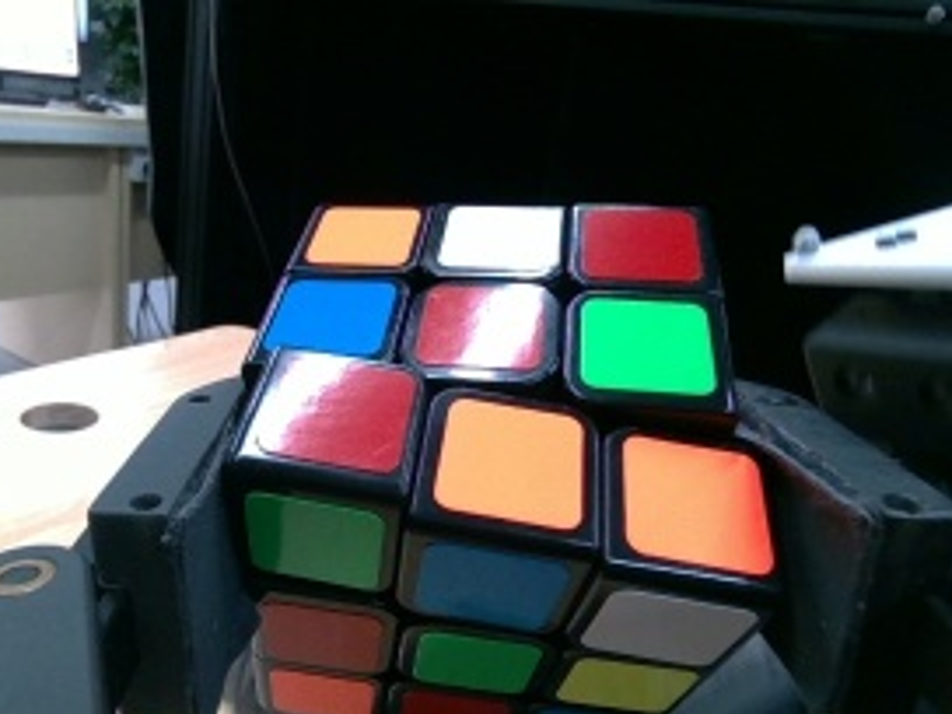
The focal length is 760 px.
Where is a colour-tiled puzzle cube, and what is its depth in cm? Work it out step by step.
Location: (495, 491)
Opposite edges: (225, 482), (761, 475)
Size in pixels = √((761 − 225)² + (482 − 475)²) = 536 px
Physical size ≈ 6.0 cm
Depth = focal length × physical size / size in pixels = 760 × 6.0 / 536 = 8.5 cm
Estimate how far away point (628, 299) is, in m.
0.10
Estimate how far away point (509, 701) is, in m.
0.11
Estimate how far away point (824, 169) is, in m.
1.03
